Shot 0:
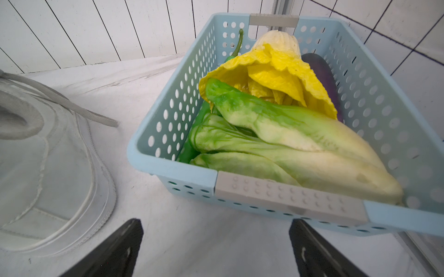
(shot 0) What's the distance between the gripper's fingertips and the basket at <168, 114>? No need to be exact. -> about 10cm
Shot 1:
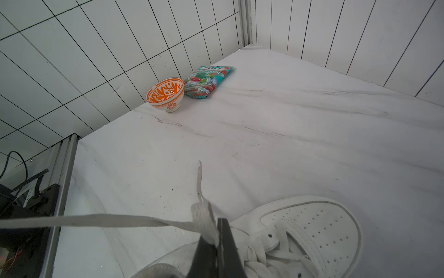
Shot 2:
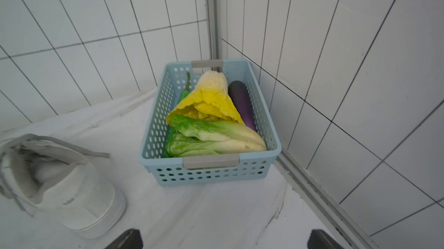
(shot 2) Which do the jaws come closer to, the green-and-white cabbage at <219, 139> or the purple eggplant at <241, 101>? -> the green-and-white cabbage
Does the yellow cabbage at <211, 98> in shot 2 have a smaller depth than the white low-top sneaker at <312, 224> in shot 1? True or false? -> false
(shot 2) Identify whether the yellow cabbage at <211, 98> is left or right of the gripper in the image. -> left
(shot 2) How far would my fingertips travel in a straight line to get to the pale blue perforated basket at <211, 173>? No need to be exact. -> about 19cm
